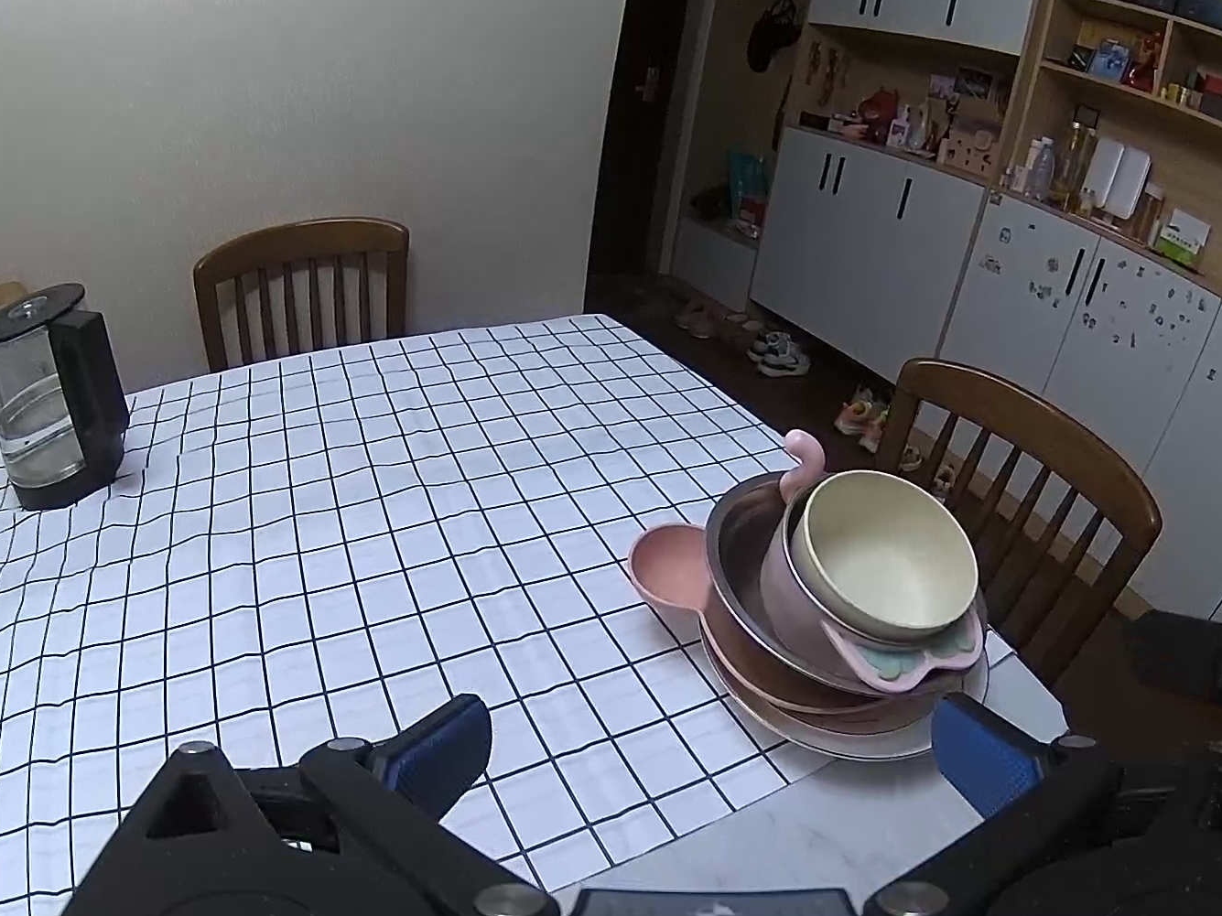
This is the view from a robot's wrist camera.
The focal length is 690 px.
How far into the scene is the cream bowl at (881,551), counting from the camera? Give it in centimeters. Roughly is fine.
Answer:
Around 43 cm.
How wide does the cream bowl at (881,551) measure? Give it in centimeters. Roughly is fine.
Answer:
About 11 cm, judging by the image.
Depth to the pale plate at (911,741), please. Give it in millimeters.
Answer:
Close to 379 mm.
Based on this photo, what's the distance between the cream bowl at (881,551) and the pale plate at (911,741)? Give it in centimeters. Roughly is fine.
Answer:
Roughly 12 cm in a straight line.
